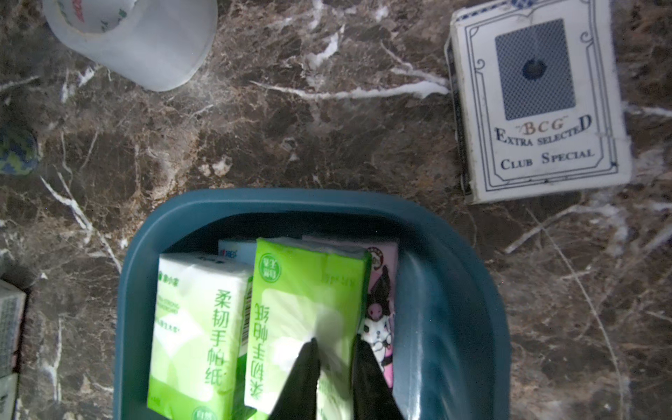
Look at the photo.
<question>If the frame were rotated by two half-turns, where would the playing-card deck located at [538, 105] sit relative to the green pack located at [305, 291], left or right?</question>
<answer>right</answer>
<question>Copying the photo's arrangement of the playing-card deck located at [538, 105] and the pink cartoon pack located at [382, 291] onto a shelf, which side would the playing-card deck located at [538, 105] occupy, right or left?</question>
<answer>right</answer>
